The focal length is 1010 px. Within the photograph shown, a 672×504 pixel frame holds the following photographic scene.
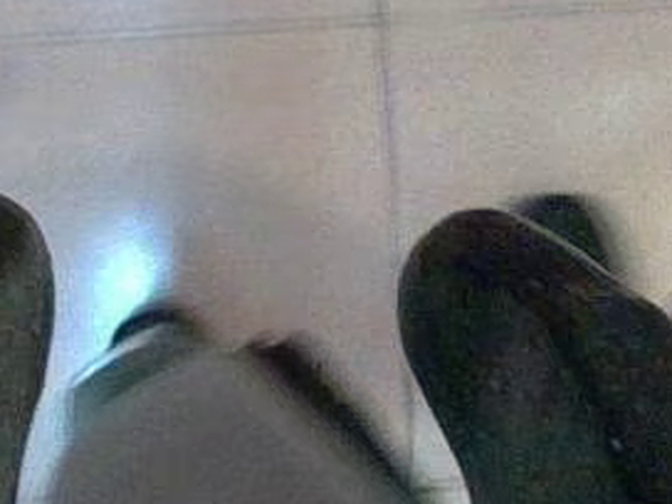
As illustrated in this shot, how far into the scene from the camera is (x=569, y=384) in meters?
0.075

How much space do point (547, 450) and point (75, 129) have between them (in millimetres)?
561

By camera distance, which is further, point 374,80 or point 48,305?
point 374,80

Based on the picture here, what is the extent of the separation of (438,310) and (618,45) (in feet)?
1.959

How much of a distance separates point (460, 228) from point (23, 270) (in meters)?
0.042

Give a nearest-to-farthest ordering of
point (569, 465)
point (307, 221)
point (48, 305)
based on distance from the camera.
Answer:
point (569, 465)
point (48, 305)
point (307, 221)

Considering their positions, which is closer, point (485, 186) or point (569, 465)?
point (569, 465)

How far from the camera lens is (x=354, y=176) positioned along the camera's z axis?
62.9cm

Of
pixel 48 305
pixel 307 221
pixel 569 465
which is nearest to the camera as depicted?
pixel 569 465

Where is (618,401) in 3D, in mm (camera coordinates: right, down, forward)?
(19, 10, 72)

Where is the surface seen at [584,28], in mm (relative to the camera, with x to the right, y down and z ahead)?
(154, -142, 652)

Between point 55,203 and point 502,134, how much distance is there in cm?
28.4

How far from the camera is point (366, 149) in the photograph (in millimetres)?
631

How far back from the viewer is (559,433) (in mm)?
76

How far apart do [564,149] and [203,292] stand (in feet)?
0.800

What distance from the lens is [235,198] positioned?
24.34 inches

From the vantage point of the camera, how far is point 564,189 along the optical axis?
653mm

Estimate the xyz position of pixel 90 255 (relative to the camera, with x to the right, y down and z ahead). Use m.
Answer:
(-0.153, 0.003, 0.603)

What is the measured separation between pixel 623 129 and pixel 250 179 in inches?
9.33

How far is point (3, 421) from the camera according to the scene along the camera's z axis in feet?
0.246

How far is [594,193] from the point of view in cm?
65.5

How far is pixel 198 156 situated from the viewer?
61.5 centimetres

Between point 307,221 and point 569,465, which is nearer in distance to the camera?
point 569,465
